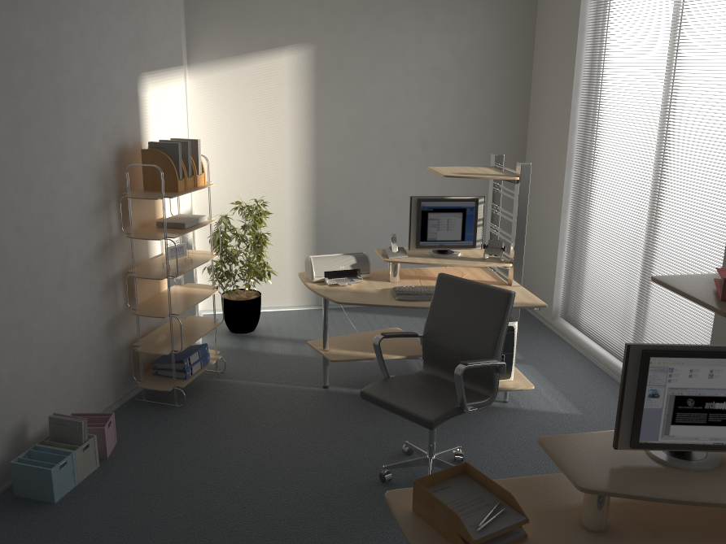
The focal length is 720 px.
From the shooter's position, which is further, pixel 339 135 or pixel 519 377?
pixel 339 135

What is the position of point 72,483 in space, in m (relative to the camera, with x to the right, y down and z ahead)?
(-1.52, 1.11, 3.78)

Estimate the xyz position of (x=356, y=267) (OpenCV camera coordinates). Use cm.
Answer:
(-5, -3, 497)

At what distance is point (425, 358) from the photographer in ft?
13.4

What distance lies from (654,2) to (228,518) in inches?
162

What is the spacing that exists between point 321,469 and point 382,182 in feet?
10.3

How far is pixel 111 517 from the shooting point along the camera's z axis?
3545 millimetres

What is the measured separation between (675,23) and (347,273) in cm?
270

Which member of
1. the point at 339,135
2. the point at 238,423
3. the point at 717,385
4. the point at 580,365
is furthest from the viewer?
the point at 339,135

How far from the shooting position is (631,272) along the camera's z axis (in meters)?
5.11

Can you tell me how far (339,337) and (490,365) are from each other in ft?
5.74

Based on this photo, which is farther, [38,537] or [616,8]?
[616,8]

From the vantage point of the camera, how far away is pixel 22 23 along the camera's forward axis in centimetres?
361

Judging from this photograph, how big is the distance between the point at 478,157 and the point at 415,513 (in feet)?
15.3

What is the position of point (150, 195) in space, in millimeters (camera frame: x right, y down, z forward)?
(-1287, -464, 4381)

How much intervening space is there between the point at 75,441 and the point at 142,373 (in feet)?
3.29

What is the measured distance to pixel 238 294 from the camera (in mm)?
5821

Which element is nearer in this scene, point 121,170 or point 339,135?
point 121,170

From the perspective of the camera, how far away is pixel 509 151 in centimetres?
661

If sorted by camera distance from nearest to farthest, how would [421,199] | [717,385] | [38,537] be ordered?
[717,385] → [38,537] → [421,199]

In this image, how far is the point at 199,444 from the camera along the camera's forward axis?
424 centimetres

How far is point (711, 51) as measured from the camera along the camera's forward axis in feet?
13.8

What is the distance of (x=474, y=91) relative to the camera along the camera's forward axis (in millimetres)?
6393
